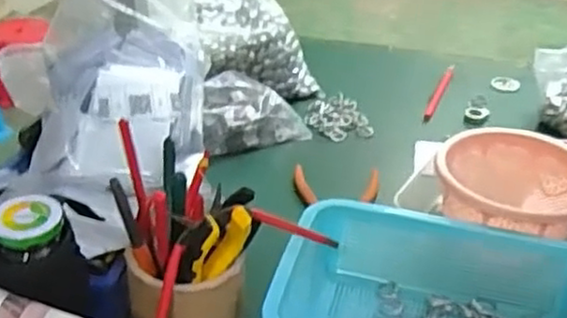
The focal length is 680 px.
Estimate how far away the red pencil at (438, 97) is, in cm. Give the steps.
Opposite edges: (453, 66), (423, 122)
Physical size across the line of sight ~ 9.0 cm
Apparent size = sqrt((453 - 423)**2 + (122 - 66)**2) = 64 px
Depth = focal length * physical size / apparent size = 680 * 9.0 / 64 = 95.6 cm
